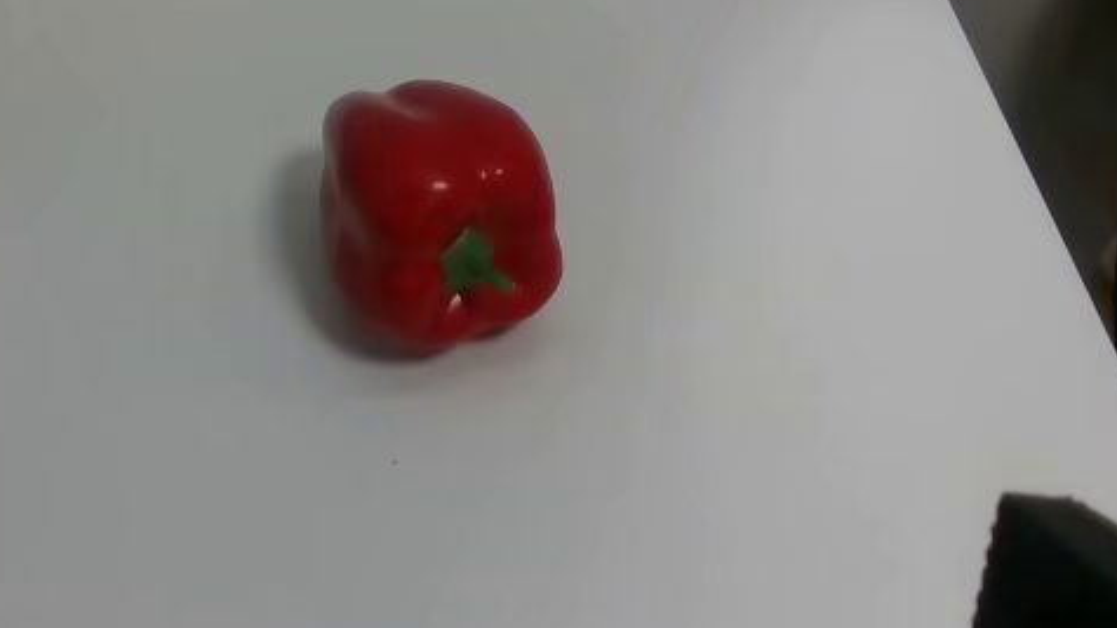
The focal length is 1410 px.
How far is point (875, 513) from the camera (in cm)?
42.4
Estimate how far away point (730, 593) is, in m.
0.405
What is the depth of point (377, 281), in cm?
42.9
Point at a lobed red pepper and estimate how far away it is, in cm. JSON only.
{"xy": [443, 243], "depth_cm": 42.0}
